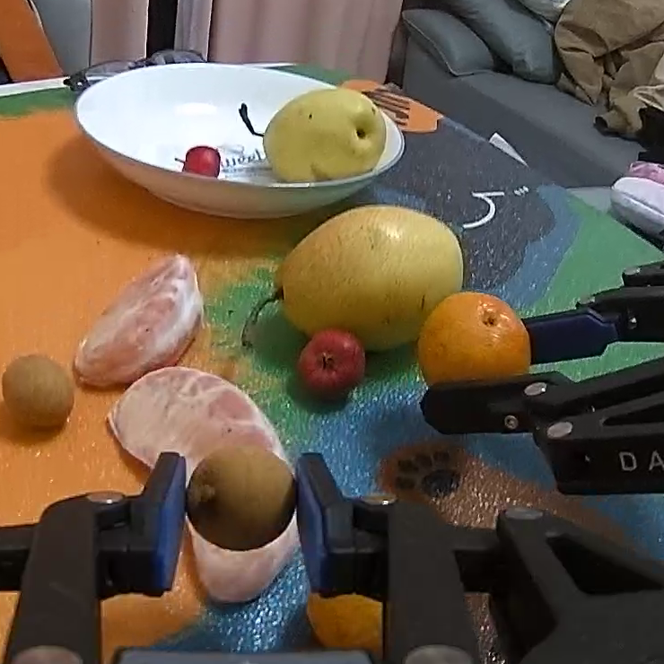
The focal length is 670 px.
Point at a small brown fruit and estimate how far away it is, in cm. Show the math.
Pixel: (242, 487)
Edge pixels: (240, 446), (240, 550)
Apparent span = 550 - 446 = 104 px
Real span: about 2.2 cm
Depth = focal length * real span / apparent span = 670 * 2.2 / 104 = 14.2 cm
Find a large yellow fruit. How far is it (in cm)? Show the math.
Pixel: (372, 268)
Edge pixels: (356, 336), (387, 206)
Apparent span = sqrt((387 - 356)^2 + (336 - 206)^2) = 134 px
Real span: about 5.5 cm
Depth = focal length * real span / apparent span = 670 * 5.5 / 134 = 27.5 cm
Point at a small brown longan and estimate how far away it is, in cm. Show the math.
Pixel: (38, 390)
Edge pixels: (38, 354), (38, 428)
Apparent span = 428 - 354 = 74 px
Real span: about 2.6 cm
Depth = focal length * real span / apparent span = 670 * 2.6 / 74 = 23.5 cm
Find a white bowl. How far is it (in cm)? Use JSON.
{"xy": [143, 118], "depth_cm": 43.1}
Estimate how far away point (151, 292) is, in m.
0.271
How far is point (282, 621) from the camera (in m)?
0.184
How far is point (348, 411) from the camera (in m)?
0.260
